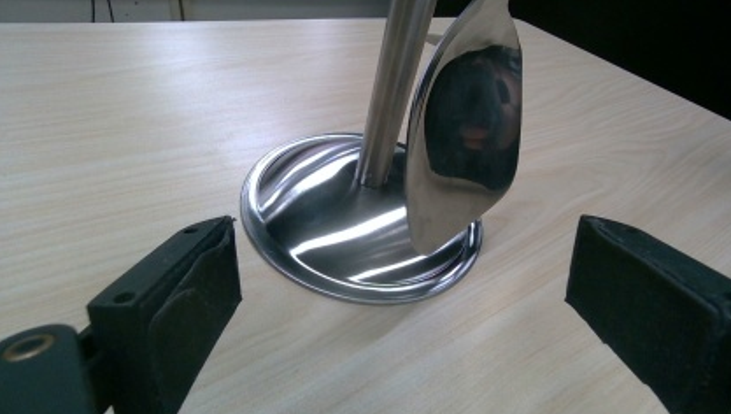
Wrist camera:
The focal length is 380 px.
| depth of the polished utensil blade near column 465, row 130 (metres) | 0.15 |
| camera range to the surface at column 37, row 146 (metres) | 0.23 |
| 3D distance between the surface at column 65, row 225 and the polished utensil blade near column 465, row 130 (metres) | 0.20 |
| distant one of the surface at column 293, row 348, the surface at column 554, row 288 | surface at column 554, row 288 |
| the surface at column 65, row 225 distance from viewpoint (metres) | 0.19 |
